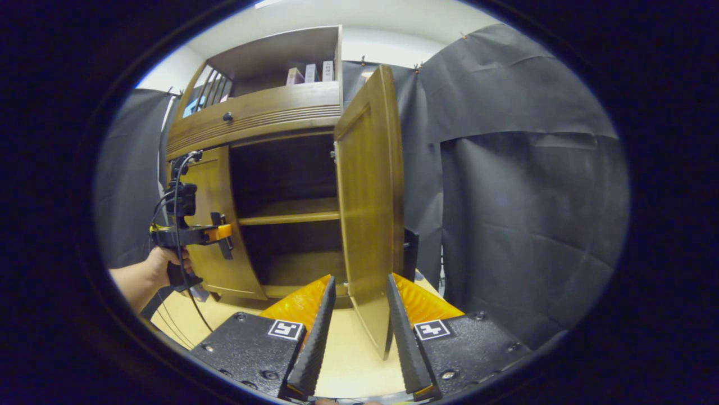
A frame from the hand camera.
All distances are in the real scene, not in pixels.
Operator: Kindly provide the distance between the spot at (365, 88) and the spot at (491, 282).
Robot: Roughly 821 mm in a straight line.
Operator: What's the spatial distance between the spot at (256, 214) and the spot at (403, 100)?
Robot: Just about 1084 mm.
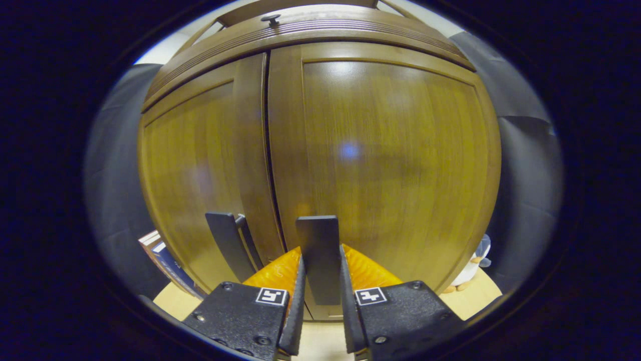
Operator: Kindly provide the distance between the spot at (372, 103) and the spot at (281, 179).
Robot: Roughly 108 mm in a straight line.
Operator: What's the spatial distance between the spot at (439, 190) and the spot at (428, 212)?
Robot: Just about 29 mm.
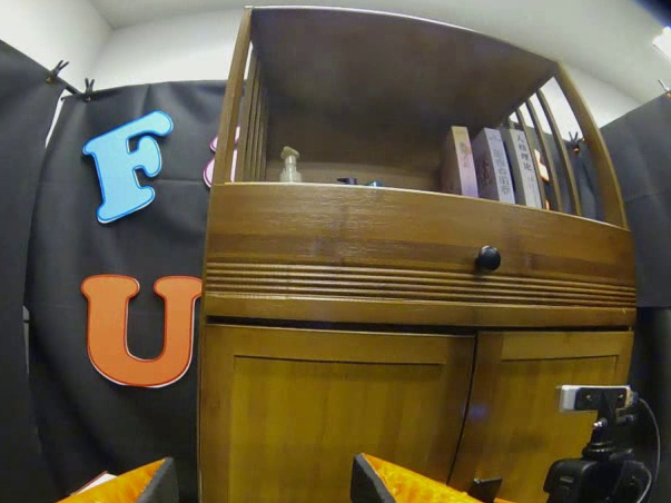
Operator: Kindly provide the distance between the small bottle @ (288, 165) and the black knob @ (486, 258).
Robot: Roughly 543 mm in a straight line.
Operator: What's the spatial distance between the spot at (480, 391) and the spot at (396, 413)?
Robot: Just about 96 mm.
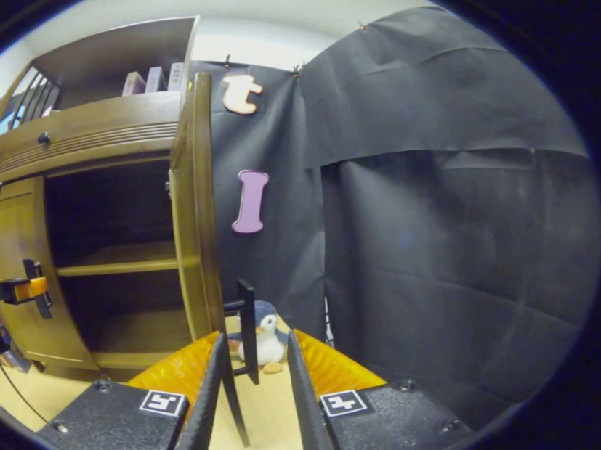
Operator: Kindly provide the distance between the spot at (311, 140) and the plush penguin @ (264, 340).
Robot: Roughly 961 mm in a straight line.
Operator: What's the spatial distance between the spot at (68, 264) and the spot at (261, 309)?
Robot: Just about 468 mm.
